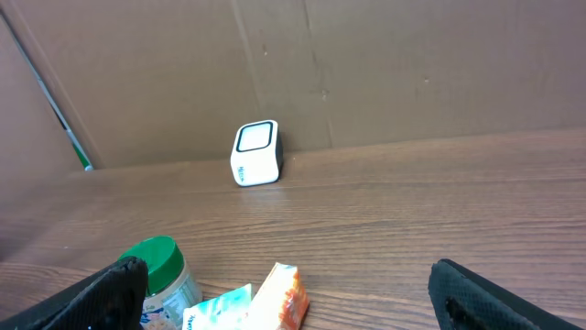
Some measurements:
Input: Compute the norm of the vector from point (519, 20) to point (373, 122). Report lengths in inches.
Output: 11.0 inches.
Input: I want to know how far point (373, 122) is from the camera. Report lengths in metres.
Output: 0.612 metres.
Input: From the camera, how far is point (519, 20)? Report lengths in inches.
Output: 18.1 inches.
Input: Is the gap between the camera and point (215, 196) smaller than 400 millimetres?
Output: No.
